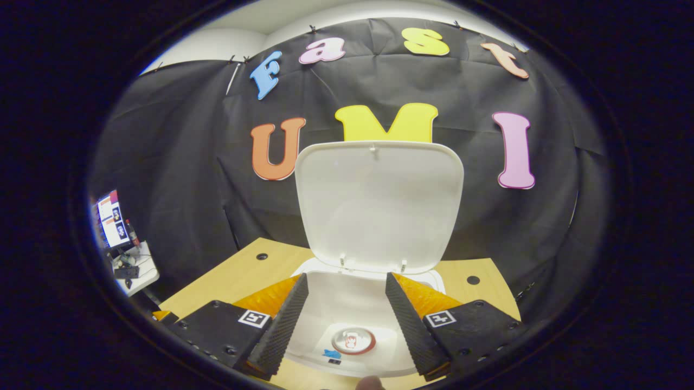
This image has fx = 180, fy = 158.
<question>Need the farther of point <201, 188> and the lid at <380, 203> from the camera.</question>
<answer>Point <201, 188></answer>
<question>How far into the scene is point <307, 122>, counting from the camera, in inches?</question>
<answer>24.2 in</answer>
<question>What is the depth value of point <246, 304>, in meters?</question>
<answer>0.076 m</answer>
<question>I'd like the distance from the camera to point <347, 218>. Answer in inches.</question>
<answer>8.1 in</answer>
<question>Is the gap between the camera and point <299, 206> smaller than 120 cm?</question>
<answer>Yep</answer>
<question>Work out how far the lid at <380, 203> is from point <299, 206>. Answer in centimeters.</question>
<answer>57.8 cm</answer>
